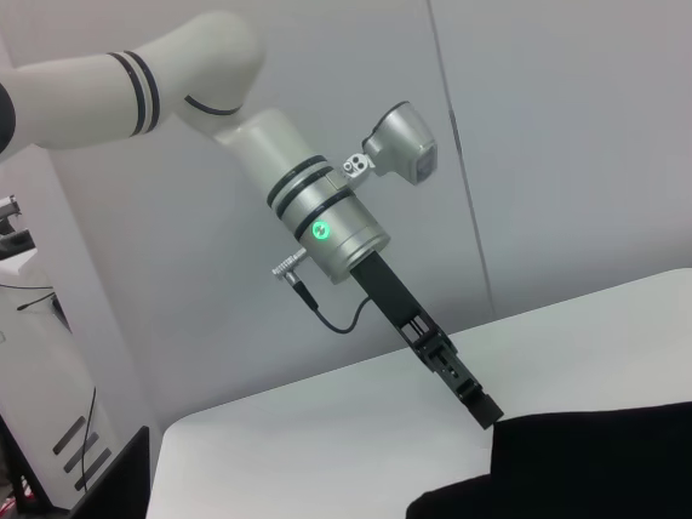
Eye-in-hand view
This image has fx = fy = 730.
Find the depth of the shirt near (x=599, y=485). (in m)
0.487m
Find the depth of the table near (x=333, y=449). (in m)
0.629m
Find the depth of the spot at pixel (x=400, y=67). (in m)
0.734m
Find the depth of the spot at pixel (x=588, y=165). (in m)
0.790m
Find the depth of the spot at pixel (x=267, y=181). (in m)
0.529m
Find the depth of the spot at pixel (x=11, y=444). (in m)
2.176m
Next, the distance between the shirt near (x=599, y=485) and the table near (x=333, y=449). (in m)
0.229m
